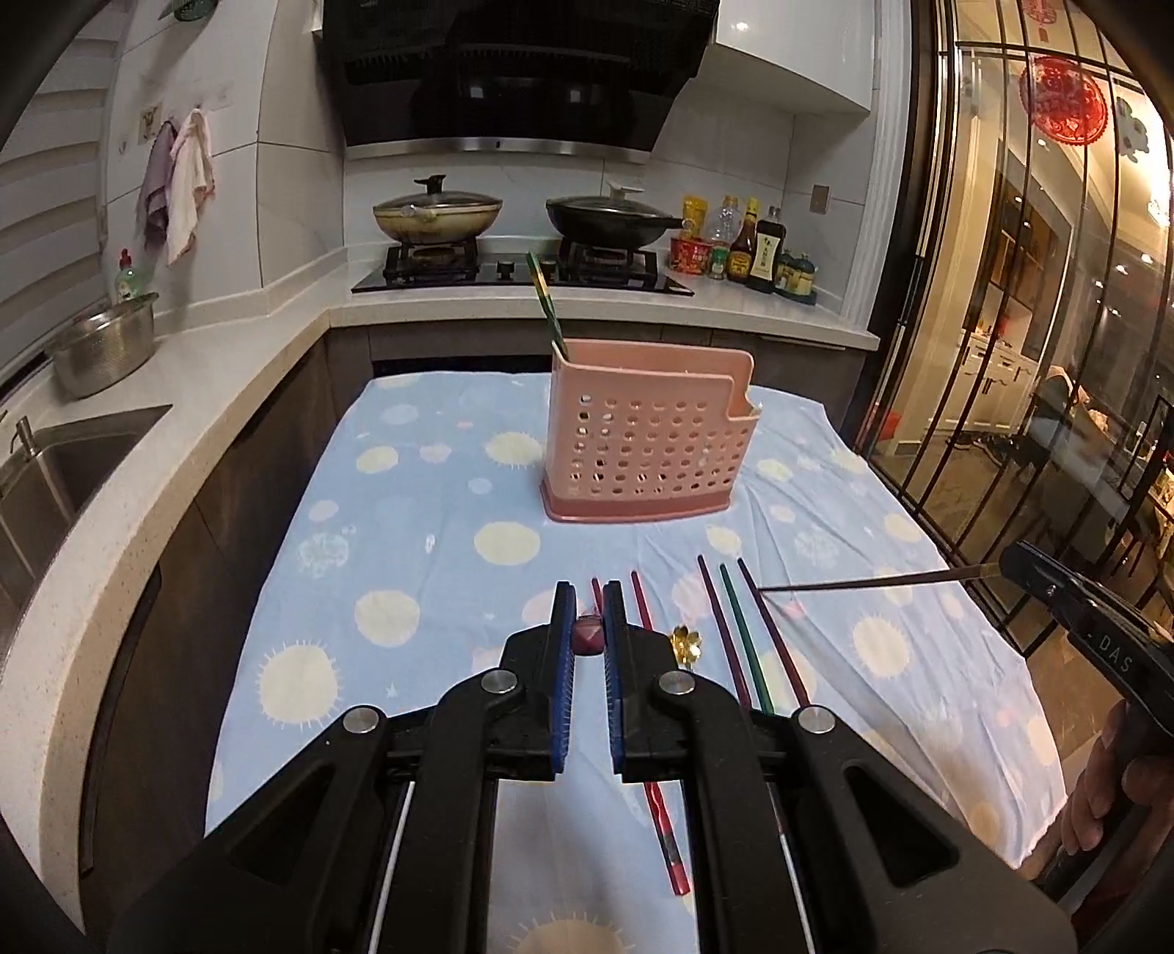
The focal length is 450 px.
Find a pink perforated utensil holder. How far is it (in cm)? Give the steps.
Pixel: (646, 448)
Endpoints: (647, 520), (656, 343)
Size in pixels = √((656 - 647)² + (520 - 343)²) = 177 px
Physical size ≈ 16.1 cm
Distance from the camera = focal length × physical size / size in pixels = 450 × 16.1 / 177 = 40.9 cm
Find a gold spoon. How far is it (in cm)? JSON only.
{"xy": [687, 643], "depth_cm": 29.7}
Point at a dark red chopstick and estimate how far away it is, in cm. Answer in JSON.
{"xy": [589, 637], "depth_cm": 12.1}
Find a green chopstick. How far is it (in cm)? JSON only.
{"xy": [545, 305], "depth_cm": 34.4}
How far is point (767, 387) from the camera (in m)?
1.052
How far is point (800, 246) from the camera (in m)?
1.256
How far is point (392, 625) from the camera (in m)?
0.286
